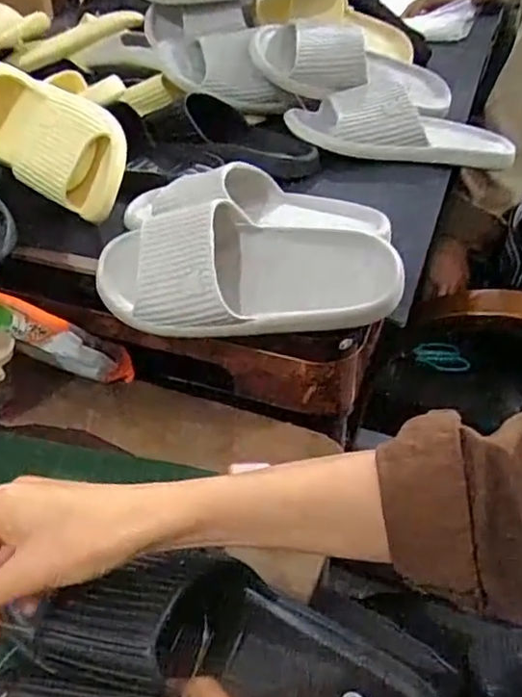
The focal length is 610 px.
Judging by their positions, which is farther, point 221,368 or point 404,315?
point 221,368

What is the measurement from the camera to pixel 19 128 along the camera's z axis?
65.4 centimetres

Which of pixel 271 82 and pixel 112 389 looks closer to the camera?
pixel 112 389

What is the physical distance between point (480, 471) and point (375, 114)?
22.64 inches

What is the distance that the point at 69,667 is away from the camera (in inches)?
13.56

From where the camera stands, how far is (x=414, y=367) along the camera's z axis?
104.4 centimetres

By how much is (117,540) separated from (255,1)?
76.6 cm

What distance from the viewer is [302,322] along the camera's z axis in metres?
0.508

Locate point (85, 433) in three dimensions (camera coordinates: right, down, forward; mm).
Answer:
(-158, 76, 544)

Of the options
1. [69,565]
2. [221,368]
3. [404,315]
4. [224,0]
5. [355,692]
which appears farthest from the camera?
[224,0]

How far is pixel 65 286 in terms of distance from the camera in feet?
1.987

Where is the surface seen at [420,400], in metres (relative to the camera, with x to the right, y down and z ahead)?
(0.272, 0.088, 1.072)

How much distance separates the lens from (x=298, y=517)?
0.343 meters

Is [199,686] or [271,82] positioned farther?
[271,82]

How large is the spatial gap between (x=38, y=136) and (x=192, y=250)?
0.270 meters

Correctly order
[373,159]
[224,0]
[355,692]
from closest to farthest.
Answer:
[355,692], [373,159], [224,0]

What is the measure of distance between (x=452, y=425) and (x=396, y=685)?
15.8 centimetres

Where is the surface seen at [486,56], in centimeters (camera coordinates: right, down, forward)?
(47.1, -61.2, 130.7)

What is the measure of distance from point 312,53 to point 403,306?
1.385 feet

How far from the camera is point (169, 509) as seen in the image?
1.078 ft

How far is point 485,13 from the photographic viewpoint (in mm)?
1329

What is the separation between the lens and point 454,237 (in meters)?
1.107

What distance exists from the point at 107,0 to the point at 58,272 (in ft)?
3.345
